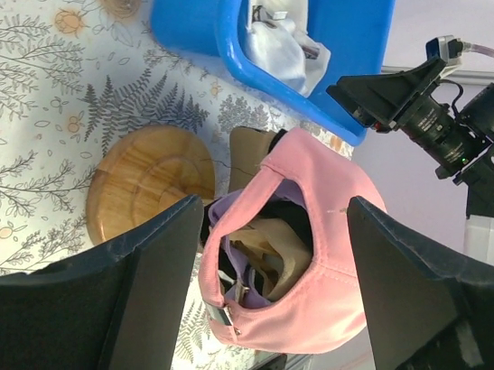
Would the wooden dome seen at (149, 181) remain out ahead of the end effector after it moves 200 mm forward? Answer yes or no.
No
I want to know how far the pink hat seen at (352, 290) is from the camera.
226 mm
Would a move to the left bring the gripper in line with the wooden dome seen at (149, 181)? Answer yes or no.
Yes
